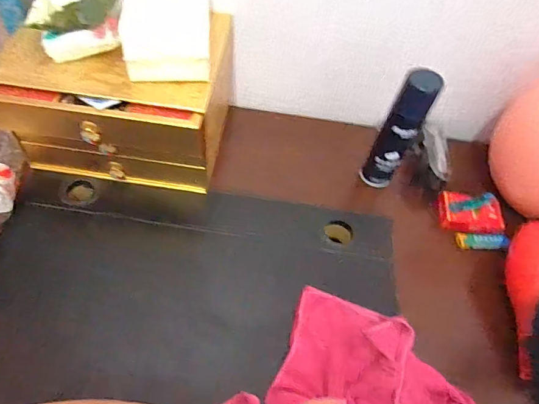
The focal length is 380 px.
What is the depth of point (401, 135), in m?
0.557
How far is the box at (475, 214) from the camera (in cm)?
60.9
